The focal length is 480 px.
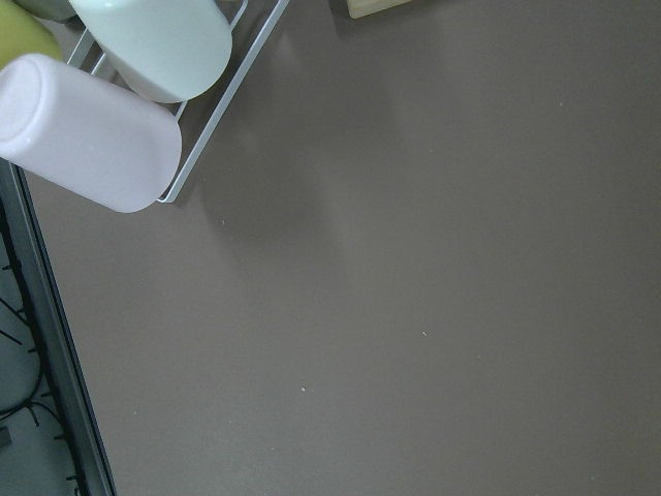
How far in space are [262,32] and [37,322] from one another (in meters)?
1.244

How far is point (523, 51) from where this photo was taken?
357mm

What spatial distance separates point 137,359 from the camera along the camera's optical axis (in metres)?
0.415

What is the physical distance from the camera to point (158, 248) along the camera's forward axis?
1.329 feet

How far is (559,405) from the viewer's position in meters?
0.373

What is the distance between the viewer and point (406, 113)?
371 mm

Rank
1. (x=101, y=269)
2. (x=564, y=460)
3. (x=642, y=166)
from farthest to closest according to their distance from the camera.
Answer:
(x=101, y=269) > (x=564, y=460) > (x=642, y=166)

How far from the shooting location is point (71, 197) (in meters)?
0.411

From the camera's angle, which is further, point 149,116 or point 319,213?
point 319,213

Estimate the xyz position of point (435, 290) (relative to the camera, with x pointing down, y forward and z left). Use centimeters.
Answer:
(3.2, 37.9, -8.2)

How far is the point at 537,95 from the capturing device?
1.175 ft

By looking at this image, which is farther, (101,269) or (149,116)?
(101,269)

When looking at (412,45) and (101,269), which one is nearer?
(412,45)

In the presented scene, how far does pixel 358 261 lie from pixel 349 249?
12 mm

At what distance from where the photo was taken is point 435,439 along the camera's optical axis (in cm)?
38.8

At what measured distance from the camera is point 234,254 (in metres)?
0.397

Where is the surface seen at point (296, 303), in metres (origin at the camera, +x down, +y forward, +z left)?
(0.043, 0.394, 0.028)

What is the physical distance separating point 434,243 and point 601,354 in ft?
0.501

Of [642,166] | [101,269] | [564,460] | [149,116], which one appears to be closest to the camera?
[149,116]

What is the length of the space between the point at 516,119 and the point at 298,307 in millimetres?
223

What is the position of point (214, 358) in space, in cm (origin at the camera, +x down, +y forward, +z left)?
(9.1, 40.6, 9.9)

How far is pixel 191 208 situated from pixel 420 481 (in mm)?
293

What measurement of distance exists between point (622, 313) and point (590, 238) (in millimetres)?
62
